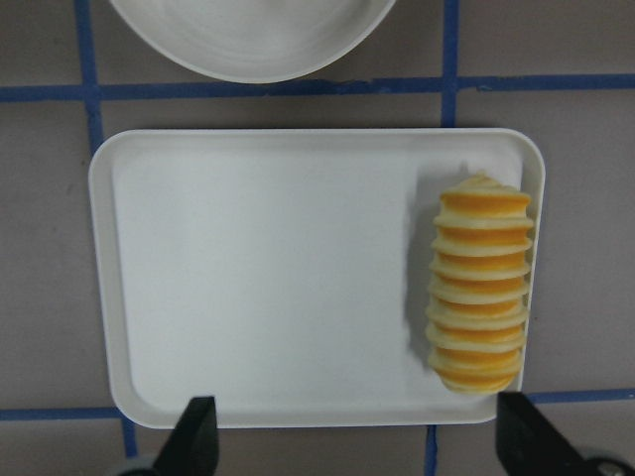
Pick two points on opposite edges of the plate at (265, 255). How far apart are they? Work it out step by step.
Physical size ~ 22.8 cm
Edges: (316, 130), (318, 426)
Size in pixels = sqrt((318 - 316)**2 + (426 - 130)**2) = 296 px
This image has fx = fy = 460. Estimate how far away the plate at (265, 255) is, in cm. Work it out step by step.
Depth = focal length * physical size / size in pixels = 460 * 22.8 / 296 = 35.4 cm
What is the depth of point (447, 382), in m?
0.326
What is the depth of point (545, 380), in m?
0.365
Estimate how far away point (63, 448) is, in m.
0.372
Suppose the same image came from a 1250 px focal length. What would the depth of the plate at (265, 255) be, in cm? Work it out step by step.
Depth = focal length * physical size / size in pixels = 1250 * 22.8 / 296 = 96.3 cm
